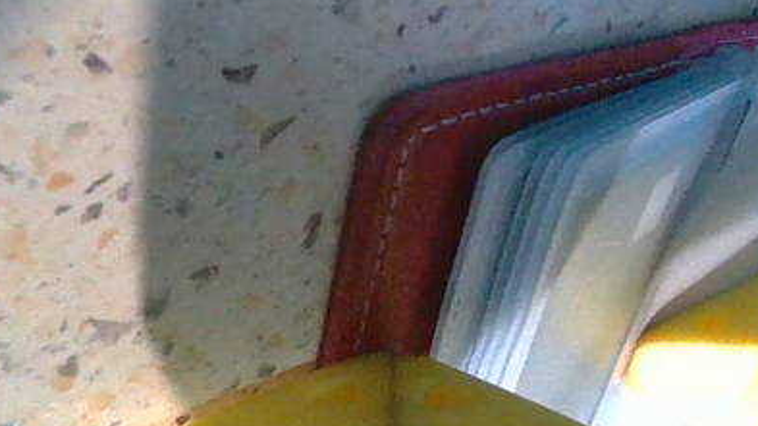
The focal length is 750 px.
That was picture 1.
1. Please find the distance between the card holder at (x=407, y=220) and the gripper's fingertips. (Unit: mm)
About 28 mm from the card holder at (x=407, y=220).
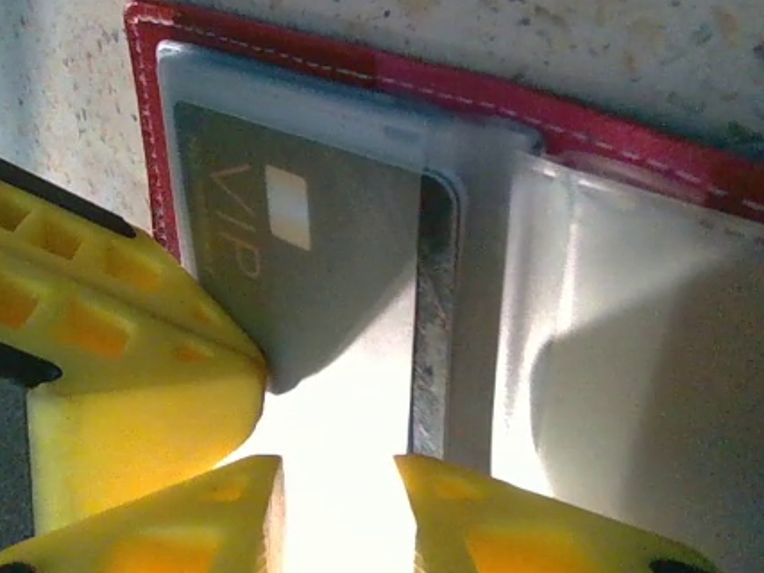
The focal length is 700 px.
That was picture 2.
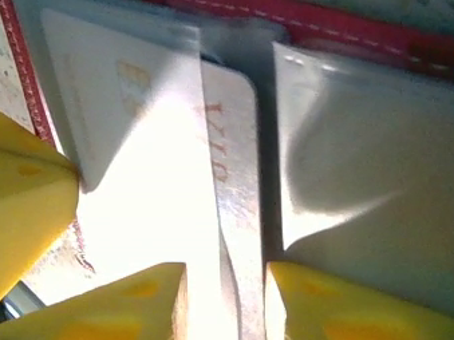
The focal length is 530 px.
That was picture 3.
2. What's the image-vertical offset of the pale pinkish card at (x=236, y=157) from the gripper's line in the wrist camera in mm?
Roughly 24 mm up.
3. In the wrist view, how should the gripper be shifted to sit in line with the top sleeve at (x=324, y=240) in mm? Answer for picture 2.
Roughly 2 mm to the left and 28 mm up.
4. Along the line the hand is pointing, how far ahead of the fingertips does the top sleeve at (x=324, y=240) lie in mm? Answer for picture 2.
That'd be 19 mm.
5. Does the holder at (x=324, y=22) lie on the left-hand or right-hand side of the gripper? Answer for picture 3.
Easy: right.
